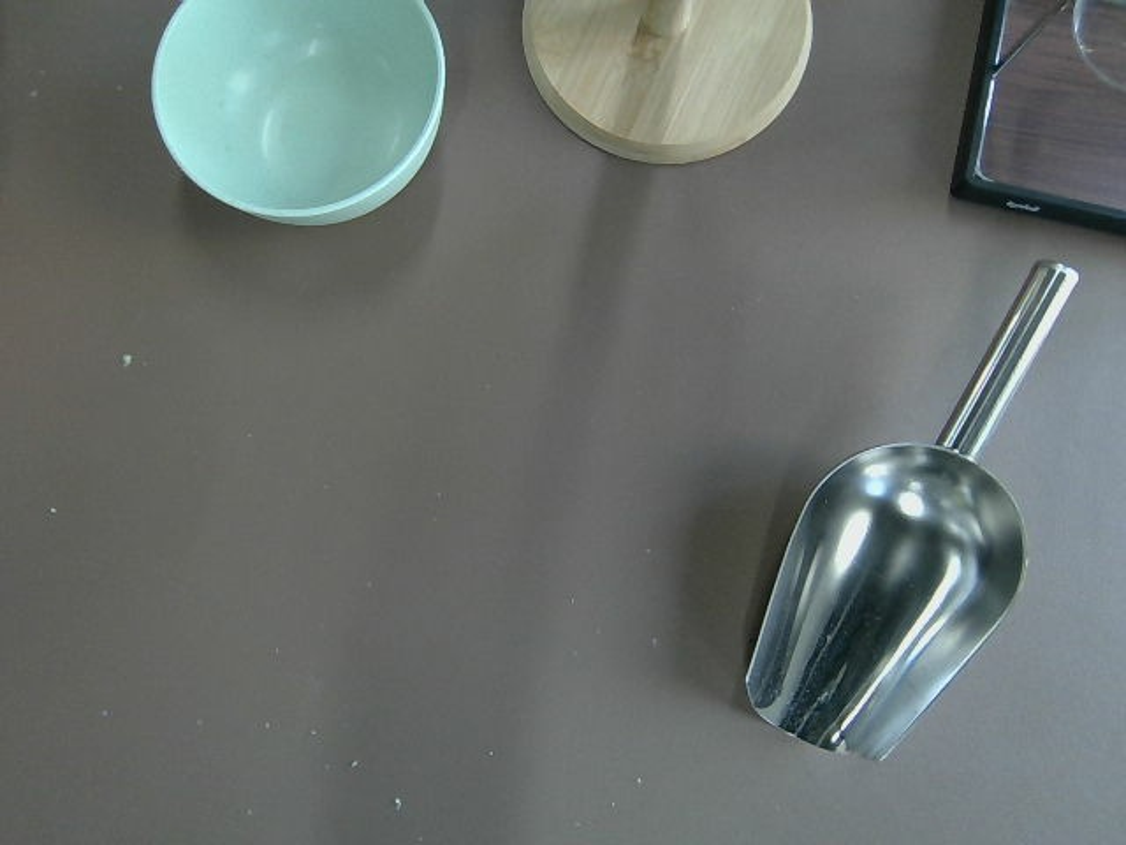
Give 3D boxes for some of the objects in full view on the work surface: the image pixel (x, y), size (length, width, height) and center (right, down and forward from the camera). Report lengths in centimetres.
1. metal scoop: [896, 569]; [22.9, 9.3, 5.7]; [16.3, 4.1, 36.7] cm

